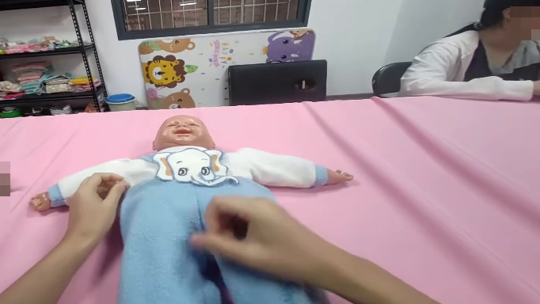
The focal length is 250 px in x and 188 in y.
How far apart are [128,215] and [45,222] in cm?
15.5

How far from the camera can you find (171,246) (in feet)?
0.838

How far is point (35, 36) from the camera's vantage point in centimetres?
138.1

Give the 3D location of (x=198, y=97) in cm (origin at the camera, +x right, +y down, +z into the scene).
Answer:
(-60.5, -65.1, 229.0)

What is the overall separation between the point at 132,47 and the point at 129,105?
27.40 inches

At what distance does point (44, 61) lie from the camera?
5.122 ft

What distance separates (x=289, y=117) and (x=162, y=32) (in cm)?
184.4

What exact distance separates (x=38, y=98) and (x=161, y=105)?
1173mm

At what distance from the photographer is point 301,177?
46.2 cm

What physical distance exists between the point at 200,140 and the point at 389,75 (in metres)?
1.341

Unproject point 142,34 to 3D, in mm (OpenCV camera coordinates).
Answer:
(-969, -1290, 1739)

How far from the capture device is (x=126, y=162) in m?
0.390

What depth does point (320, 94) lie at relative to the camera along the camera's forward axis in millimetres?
2857

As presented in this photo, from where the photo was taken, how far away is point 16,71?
1540 millimetres

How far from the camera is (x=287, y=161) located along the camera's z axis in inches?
18.40

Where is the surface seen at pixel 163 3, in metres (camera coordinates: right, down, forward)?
(-0.853, -1.804, 1.900)

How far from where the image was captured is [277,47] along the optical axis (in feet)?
7.907
